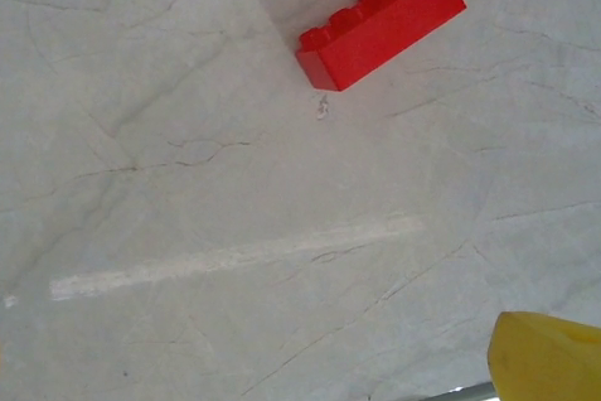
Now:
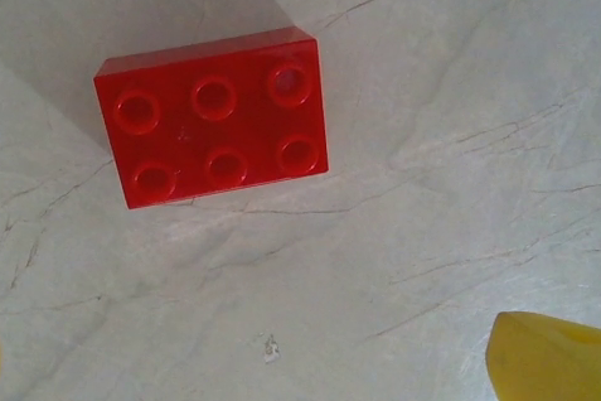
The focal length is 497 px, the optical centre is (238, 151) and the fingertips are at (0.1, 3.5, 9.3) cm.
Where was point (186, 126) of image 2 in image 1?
out of view
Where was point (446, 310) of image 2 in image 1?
[439, 106]
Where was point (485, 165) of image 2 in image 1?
out of view
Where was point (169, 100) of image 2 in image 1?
out of view
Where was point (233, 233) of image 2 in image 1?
[315, 5]
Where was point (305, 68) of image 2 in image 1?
out of view
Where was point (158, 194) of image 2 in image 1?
out of view
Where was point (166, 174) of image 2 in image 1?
out of view
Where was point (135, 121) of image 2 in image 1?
out of view
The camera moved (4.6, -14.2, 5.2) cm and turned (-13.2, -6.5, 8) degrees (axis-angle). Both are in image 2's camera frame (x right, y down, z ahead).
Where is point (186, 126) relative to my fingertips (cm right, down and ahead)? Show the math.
Same point in image 1: out of view, so can't triangulate
Depth by eye ≈ 10.6 cm
Right of the camera = (x - centre x) × depth / focal length = (186 - 238) × 10.6 / 497 = -1.1 cm
Down from the camera = (y - centre y) × depth / focal length = (126 - 151) × 10.6 / 497 = -0.5 cm
Offset = (right, down, depth) - fingertips = (-1.1, -0.5, 10.6) - (0.1, 3.5, 9.3) = (-1.2, -4.0, 1.3) cm
If I closed now, would that point be between the fingertips? no
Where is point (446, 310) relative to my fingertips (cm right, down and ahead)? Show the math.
Same point in image 1: (439, 106)
Lens distortion: small
Without the rotation = (439, 106) rotated by (13.2, 6.5, -8) degrees = (504, -56)
Parallax in y = -56 - 310 = -366 px
Pixels from centre = -56 - 151 = -207 px
Depth = (focal length × move down - pixels from centre × move ahead) / parallax = (497 × (-14.2) - (-207) × 5.2) / (-366) = (-7057.4 - (-1076.4)) / (-366) = -5981 / (-366) = 16.3 cm
Right of the camera = (x - centre x) × depth / focal length = (446 - 238) × 16.3 / 497 = 6.8 cm
Down from the camera = (y - centre y) × depth / focal length = (310 - 151) × 16.3 / 497 = 5.2 cm
Offset = (right, down, depth) - fingertips = (6.8, 5.2, 16.3) - (0.1, 3.5, 9.3) = (6.7, 1.7, 7.0) cm
If I closed now, would that point be between the fingertips? no
